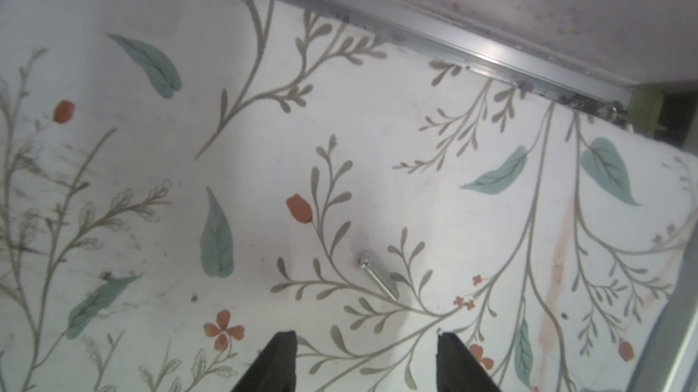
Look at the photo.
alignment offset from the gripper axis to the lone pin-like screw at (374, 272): Right by 0.00 meters, up by 0.01 meters.
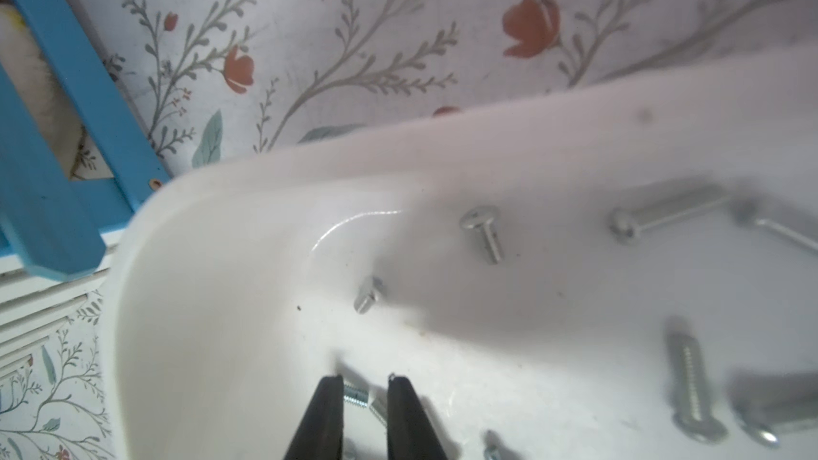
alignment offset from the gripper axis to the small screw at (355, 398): Left by 0.00 meters, down by 0.03 meters.
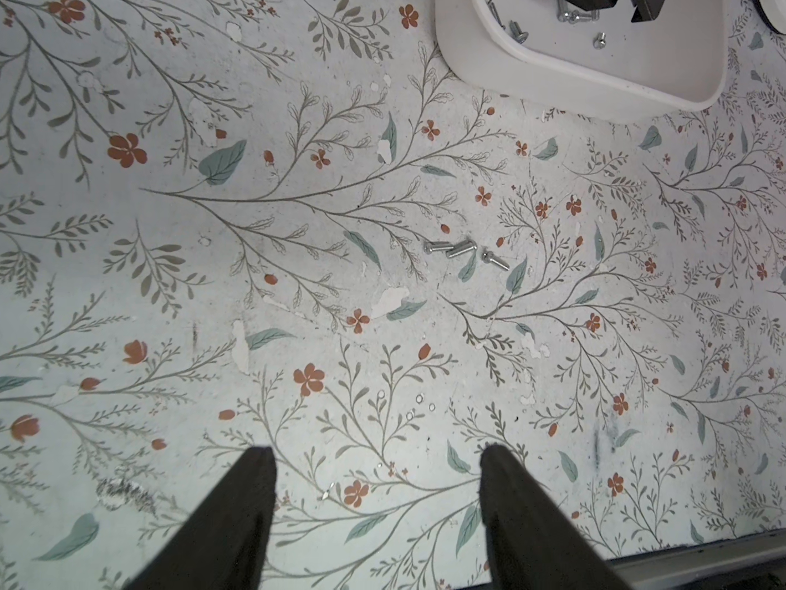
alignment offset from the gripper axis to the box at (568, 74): Right by 0.12 meters, up by 0.08 meters.
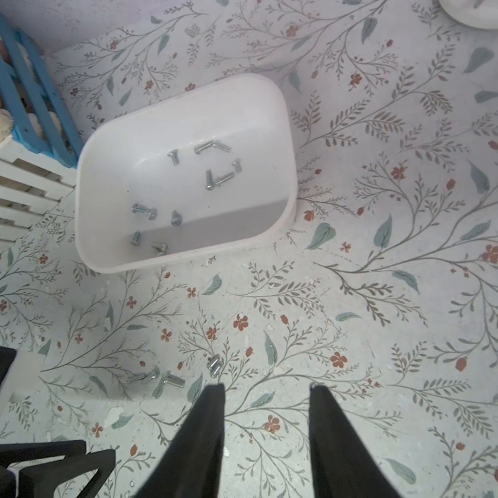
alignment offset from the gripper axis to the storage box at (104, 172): Left by 0.20 meters, up by 0.01 meters.
